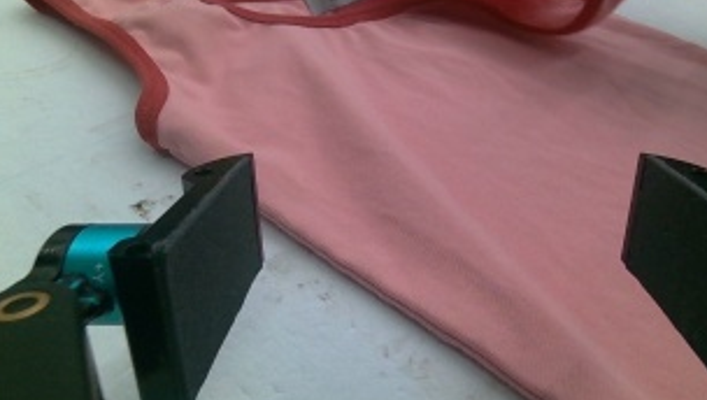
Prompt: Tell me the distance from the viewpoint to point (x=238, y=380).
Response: 0.130 metres

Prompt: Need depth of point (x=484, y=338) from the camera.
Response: 0.144 metres

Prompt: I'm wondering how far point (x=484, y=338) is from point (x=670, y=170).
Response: 0.076 metres

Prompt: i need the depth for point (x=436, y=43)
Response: 0.289 metres

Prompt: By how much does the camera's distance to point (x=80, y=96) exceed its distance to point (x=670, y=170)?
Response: 0.127 metres

